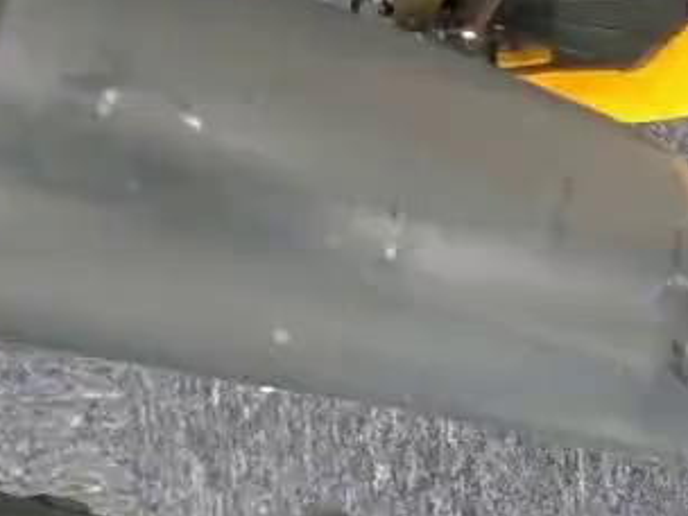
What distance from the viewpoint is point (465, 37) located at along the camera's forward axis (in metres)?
0.630

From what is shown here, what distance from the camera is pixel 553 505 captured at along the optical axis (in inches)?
25.02

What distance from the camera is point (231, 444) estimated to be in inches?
29.71

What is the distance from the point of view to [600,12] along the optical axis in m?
0.625

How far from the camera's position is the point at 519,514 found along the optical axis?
2.118 feet

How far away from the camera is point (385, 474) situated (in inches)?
27.35

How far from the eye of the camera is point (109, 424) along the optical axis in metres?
0.804

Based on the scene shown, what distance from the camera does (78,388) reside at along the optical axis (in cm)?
82.2

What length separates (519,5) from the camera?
2.115 feet

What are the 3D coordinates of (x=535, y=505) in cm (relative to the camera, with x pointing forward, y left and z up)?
(64.1, -12.9, -16.7)
